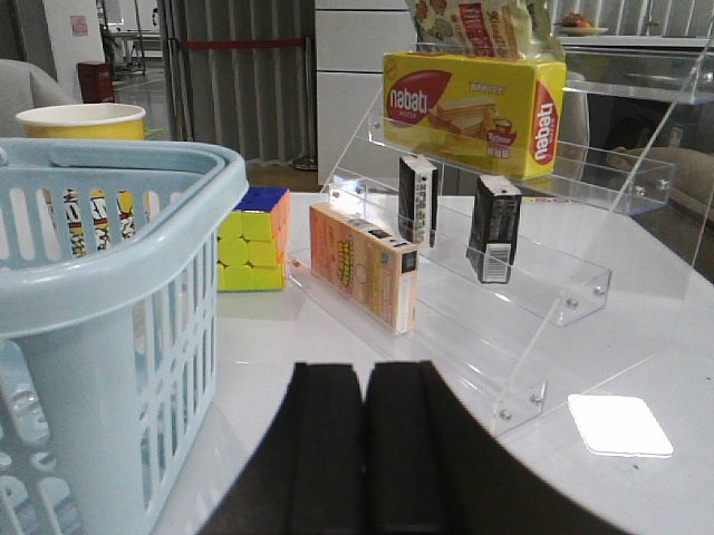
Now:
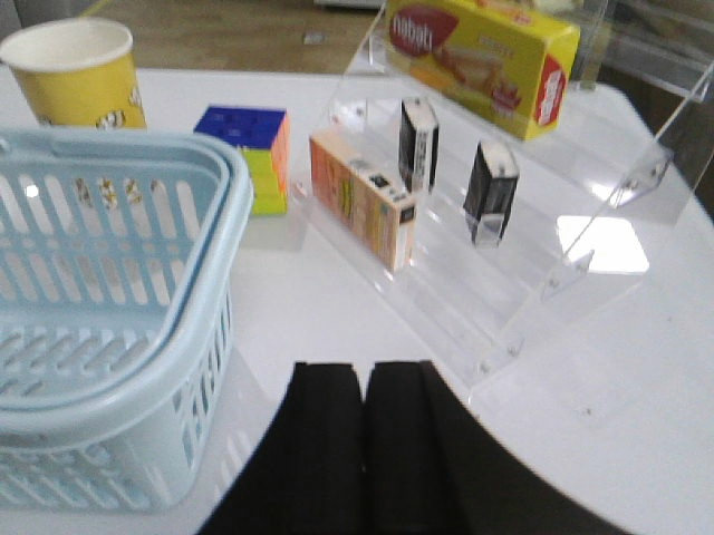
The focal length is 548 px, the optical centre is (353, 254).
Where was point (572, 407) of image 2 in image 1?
[615, 458]
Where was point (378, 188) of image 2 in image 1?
[378, 238]
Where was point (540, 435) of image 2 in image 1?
[581, 487]
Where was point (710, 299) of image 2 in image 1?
out of view
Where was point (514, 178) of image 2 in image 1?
[517, 198]
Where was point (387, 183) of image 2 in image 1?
[387, 235]
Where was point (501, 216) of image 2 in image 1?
[507, 245]
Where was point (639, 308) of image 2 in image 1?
[672, 366]
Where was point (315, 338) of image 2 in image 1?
hidden
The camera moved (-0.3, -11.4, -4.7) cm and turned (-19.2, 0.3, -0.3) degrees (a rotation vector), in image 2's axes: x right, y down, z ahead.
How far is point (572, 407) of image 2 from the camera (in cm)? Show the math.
Same point in image 1: (615, 458)
Lens distortion: small
With the camera's turn undone = (615, 458) rotated by (19.2, -0.3, 0.3) degrees = (595, 267)
Parallax in y = 267 - 407 = -140 px
Pixels from centre = 267 - 254 = 13 px
Depth = (focal length · move down - pixels from centre · move ahead) / parallax = (548 · (-11.4) - 13 · (-4.7)) / (-140) = (-6247.2 - (-61.1)) / (-140) = -6186.1 / (-140) = 44.2 cm
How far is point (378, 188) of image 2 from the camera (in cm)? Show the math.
Same point in image 1: (378, 238)
Lens distortion: small
With the camera's turn undone = (378, 238) rotated by (19.2, -0.3, 0.3) degrees = (377, 45)
Parallax in y = 45 - 188 = -143 px
Pixels from centre = 45 - 254 = -209 px
Depth = (focal length · move down - pixels from centre · move ahead) / parallax = (548 · (-11.4) - (-209) · (-4.7)) / (-143) = (-6247.2 - 982.3) / (-143) = -7229.5 / (-143) = 50.6 cm
